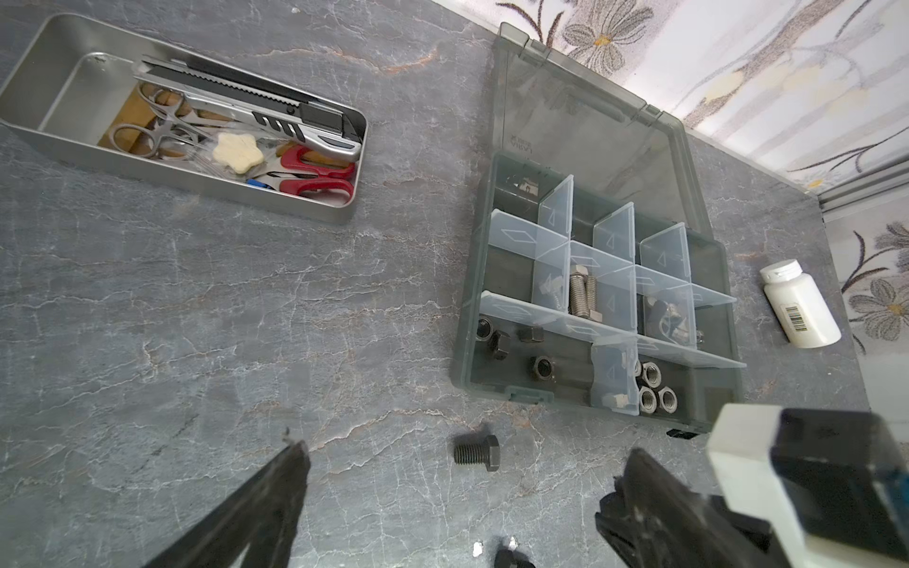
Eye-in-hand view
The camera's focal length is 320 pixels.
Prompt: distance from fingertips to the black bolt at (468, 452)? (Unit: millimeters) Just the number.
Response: 163

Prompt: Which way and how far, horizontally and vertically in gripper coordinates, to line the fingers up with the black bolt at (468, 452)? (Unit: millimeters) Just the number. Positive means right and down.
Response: (5, 130)

